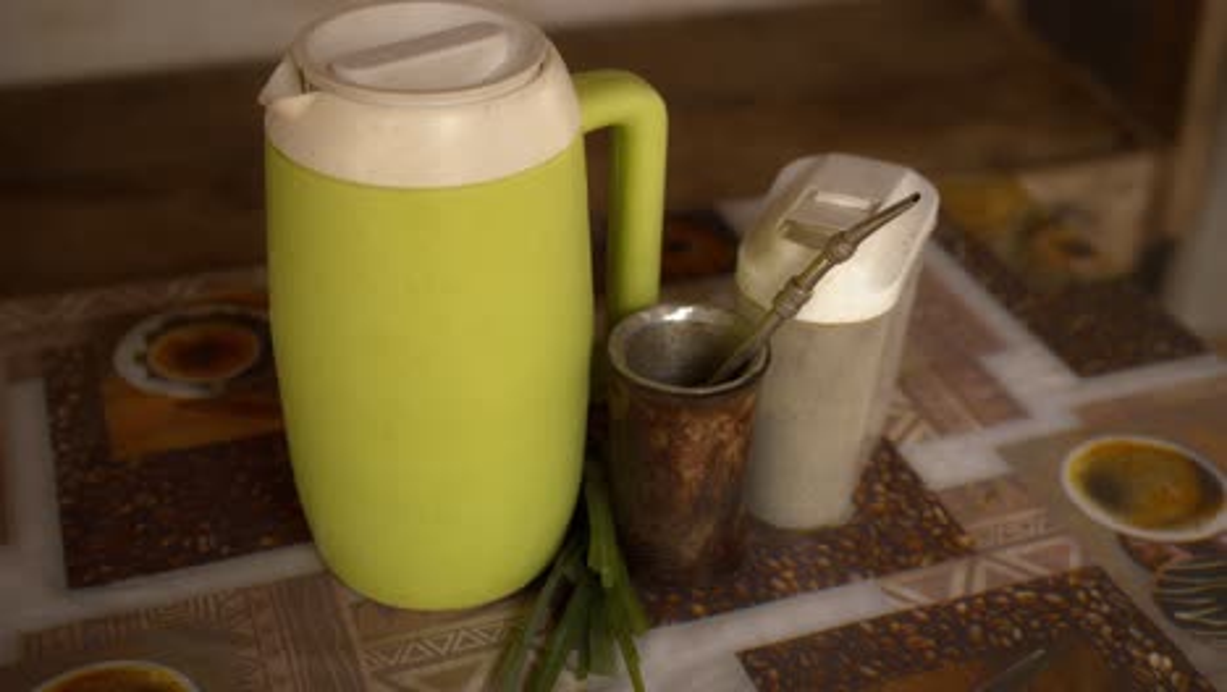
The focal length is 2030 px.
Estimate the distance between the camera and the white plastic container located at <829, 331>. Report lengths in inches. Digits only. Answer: 36.5
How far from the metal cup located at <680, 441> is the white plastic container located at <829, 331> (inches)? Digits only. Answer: 3.7
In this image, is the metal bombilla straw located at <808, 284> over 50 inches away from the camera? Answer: No
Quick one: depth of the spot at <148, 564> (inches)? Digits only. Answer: 38.0
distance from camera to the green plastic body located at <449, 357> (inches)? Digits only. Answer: 33.6
